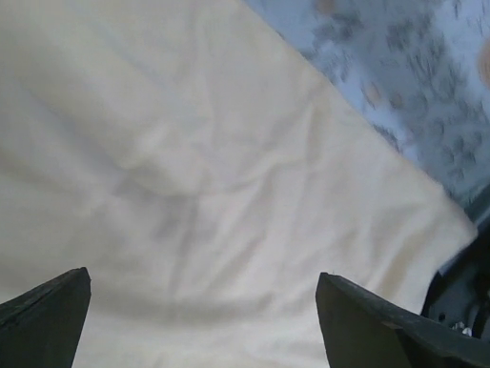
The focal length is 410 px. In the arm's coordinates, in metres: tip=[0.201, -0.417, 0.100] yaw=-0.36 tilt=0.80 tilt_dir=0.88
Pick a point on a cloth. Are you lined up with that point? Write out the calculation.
Cloth: at (43, 137)
Spot straight below the gripper: (155, 249)
Offset right in the picture ≈ -0.055 m
Offset up in the picture ≈ 0.058 m
Picture right, in the arm's axes = (cos(yaw), sin(yaw)) = (cos(-0.36), sin(-0.36)) = (0.936, -0.352)
Picture up, in the arm's axes = (-sin(yaw), cos(yaw)) = (0.352, 0.936)
Move = offset right * picture right + offset up * picture up = -0.055 * (0.936, -0.352) + 0.058 * (0.352, 0.936) = (-0.031, 0.074) m
Goal = tip + move = (0.201, -0.417) + (-0.031, 0.074) = (0.170, -0.343) m
Distance to move = sqrt((-0.031)^2 + 0.074^2) = 0.080 m
Lined up (within 0.02 m)? 0.080 >= 0.02, so no
